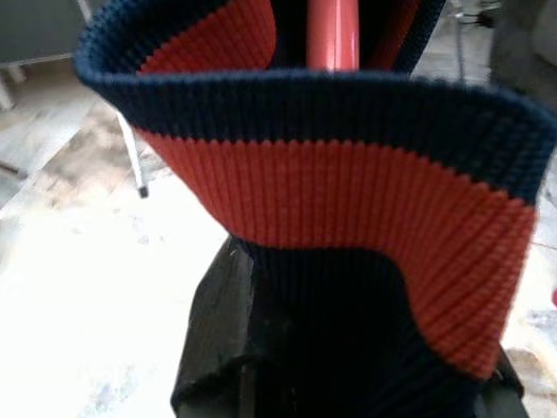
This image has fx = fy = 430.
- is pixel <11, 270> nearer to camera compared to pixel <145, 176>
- yes
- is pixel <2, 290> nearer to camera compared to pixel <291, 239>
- no
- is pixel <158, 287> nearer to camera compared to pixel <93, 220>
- yes
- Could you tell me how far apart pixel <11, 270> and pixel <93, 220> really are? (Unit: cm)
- Best guess: 23.8 cm.
